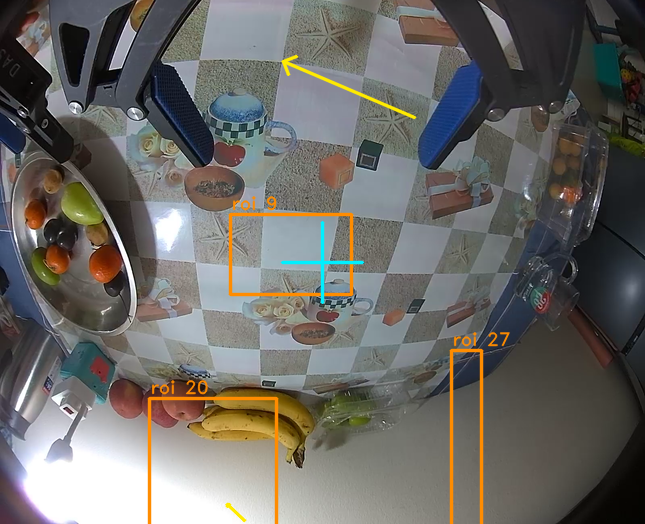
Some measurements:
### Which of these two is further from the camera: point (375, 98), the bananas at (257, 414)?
The bananas at (257, 414), it's more distant.

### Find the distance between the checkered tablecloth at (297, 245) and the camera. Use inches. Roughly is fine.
9 inches from the camera.

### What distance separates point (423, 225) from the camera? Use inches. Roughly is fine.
I'd estimate 10 inches.

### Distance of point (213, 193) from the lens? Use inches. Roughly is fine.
Somewhere near 8 inches.

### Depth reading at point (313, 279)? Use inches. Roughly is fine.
The camera is 10 inches from point (313, 279).

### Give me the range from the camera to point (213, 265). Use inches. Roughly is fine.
It's 9 inches away.

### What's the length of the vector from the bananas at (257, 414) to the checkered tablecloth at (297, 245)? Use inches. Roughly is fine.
About 11 inches.

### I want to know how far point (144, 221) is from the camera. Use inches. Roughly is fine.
Somewhere near 8 inches.

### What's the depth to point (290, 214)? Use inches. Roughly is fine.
Its depth is about 9 inches.

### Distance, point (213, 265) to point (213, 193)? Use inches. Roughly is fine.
roughly 3 inches

